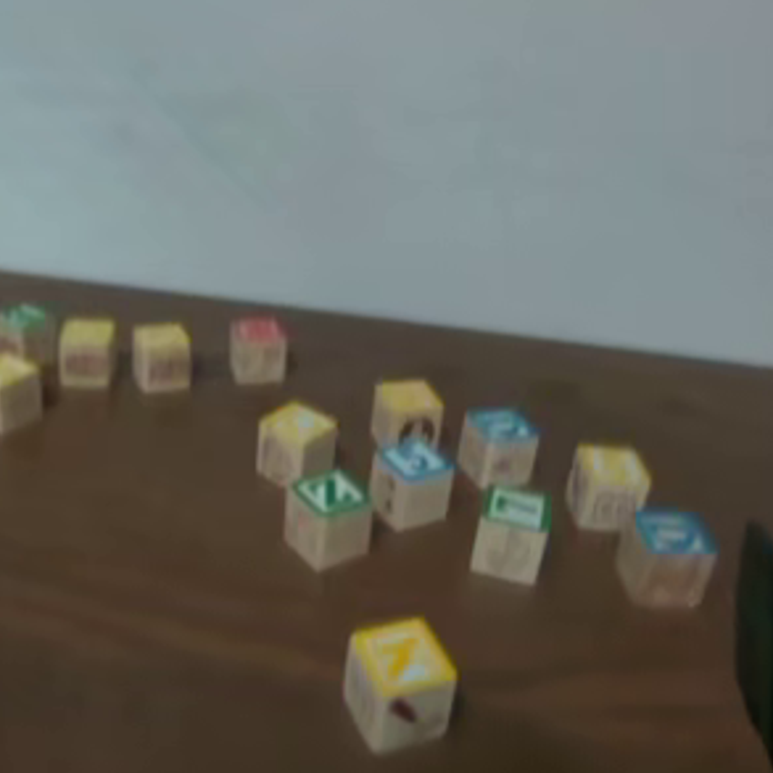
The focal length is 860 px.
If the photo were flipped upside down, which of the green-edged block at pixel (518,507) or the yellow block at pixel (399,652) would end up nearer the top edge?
the yellow block
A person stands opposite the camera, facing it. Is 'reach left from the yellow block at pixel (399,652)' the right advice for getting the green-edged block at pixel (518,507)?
yes
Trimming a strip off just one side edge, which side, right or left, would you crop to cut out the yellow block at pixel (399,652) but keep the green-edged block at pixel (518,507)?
left
